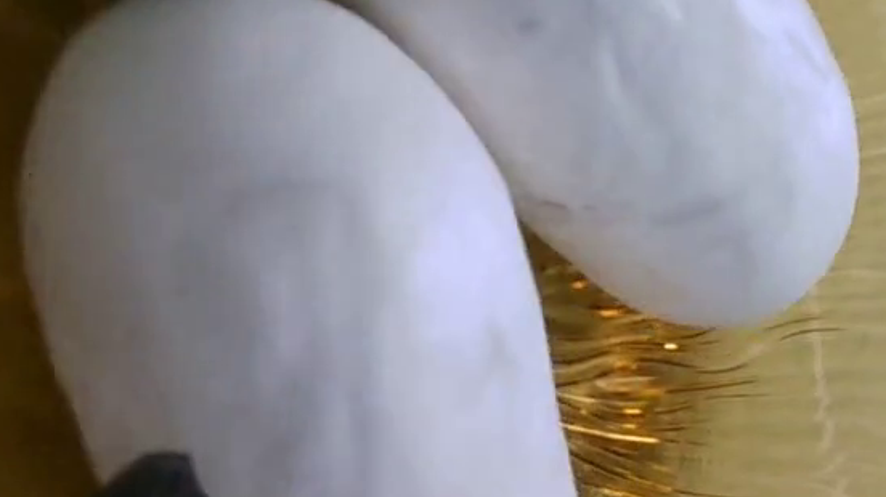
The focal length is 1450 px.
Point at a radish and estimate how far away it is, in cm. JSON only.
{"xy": [280, 271], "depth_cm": 14.2}
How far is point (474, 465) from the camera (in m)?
0.158
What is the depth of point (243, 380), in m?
0.141
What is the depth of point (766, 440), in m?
0.255
